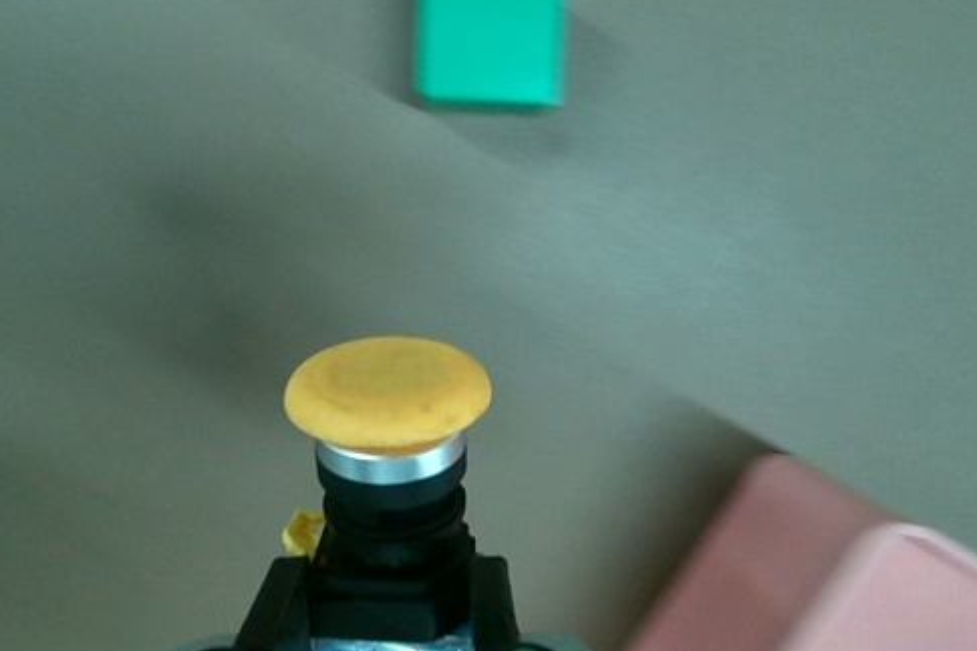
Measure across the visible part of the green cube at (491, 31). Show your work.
True size ~ 5.0 cm
Opposite edges: (417, 31), (563, 31)
Size in the image = 563 - 417 = 146 px
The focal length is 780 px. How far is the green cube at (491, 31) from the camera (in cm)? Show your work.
Depth = focal length * true size / size in the image = 780 * 5.0 / 146 = 26.7 cm
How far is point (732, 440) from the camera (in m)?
0.344
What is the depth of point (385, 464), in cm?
13.8
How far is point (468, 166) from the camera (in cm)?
32.6
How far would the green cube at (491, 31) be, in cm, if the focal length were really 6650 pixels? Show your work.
Depth = focal length * true size / size in the image = 6650 * 5.0 / 146 = 227.7 cm
